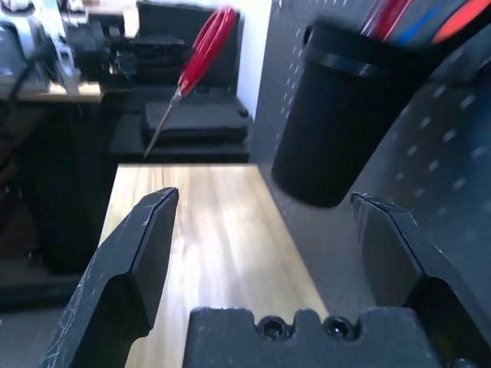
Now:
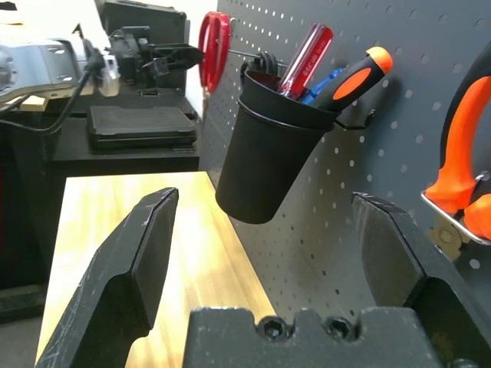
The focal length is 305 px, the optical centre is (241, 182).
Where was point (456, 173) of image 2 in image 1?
out of view
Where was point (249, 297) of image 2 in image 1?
[302, 299]
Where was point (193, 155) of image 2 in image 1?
[243, 151]
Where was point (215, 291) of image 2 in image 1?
[264, 291]
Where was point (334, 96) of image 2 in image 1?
[437, 36]
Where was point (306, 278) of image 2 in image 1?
hidden
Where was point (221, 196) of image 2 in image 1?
[279, 174]
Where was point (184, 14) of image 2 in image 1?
[238, 11]
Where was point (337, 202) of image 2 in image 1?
[424, 189]
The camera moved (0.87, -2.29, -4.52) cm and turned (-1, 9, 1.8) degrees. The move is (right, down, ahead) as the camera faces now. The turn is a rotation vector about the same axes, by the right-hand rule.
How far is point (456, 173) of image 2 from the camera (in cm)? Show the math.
In image 1: out of view, so can't triangulate
Estimated depth ≈ 15.9 cm
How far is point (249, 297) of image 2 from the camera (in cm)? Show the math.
In image 1: (302, 299)
Lens distortion: small
Corrected for the turn = (302, 299) rotated by (1, -9, -1.8) degrees = (257, 290)
Parallax in x = 257 − 249 = 8 px, too small to triangulate
Estimated depth ≈ 44.5 cm
